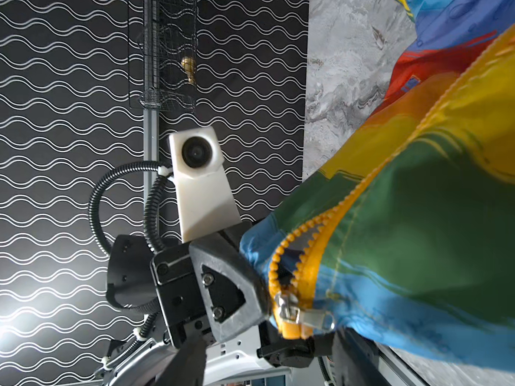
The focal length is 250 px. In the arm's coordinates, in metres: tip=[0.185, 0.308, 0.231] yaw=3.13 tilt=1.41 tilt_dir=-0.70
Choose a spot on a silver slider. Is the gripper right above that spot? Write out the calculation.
Silver slider: pixel (288, 307)
Where the gripper would land: right of the picture
Error right in the picture ≈ -0.004 m
Error up in the picture ≈ 0.012 m
Picture right, in the arm's axes = (cos(yaw), sin(yaw)) = (cos(3.13), sin(3.13)) = (-1.000, 0.012)
Picture up, in the arm's axes = (-sin(yaw), cos(yaw)) = (-0.012, -1.000)
Move = error right × picture right + error up × picture up = -0.004 × (-1.000, 0.012) + 0.012 × (-0.012, -1.000) = (0.004, -0.012) m
New position = tip + move = (0.185, 0.308) + (0.004, -0.012) = (0.189, 0.296) m
Length of the move = √(0.004² + (-0.012)²) = 0.013 m
Lined up (within 0.02 m)? 0.013 < 0.02, so yes
